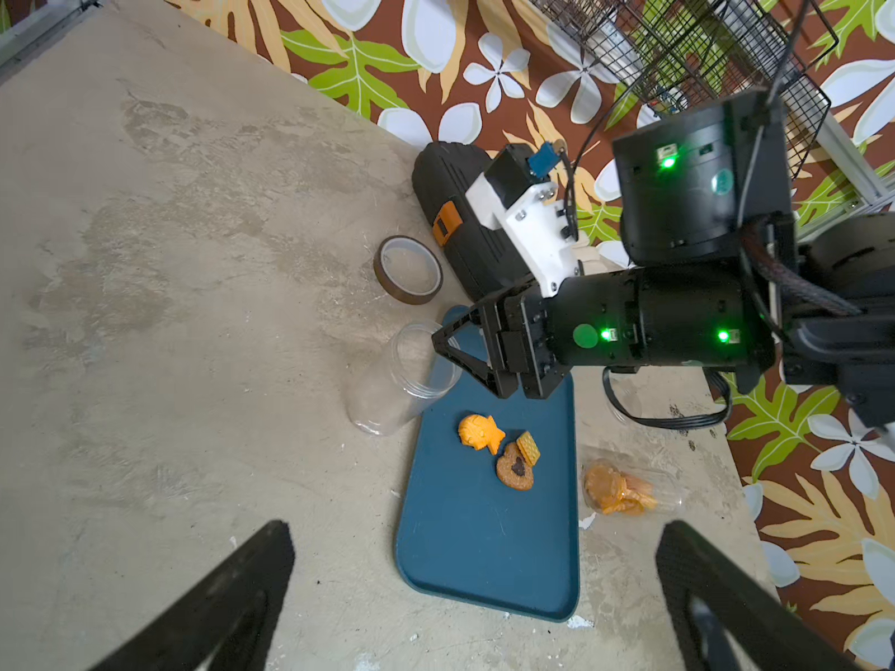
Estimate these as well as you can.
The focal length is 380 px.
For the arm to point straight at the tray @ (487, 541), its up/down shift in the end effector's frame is 0.268 m down.
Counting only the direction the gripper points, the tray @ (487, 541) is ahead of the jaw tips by 0.192 m.
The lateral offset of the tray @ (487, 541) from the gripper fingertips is 0.012 m to the right.
